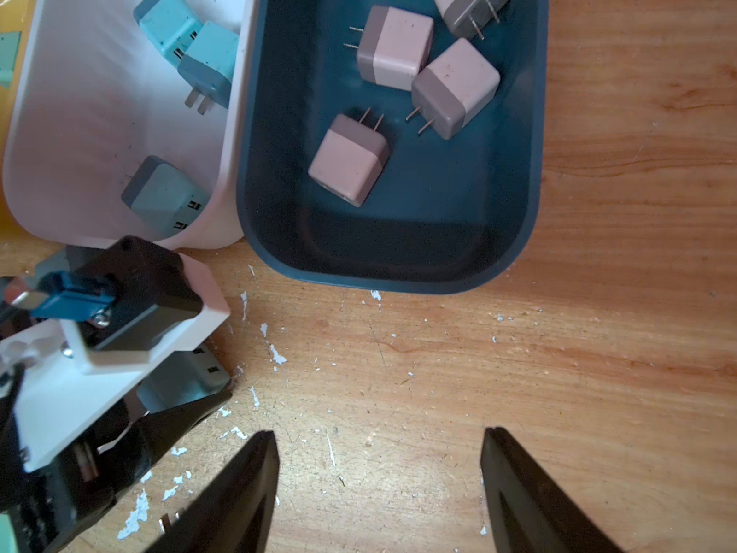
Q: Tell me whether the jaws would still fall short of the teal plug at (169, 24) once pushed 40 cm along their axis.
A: no
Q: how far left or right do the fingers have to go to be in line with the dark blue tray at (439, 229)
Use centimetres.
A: It's 4.2 cm right.
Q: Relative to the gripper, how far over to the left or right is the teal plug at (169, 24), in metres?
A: 0.166 m left, approximately.
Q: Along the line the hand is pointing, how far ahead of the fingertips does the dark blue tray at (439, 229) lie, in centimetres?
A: About 15.0 cm.
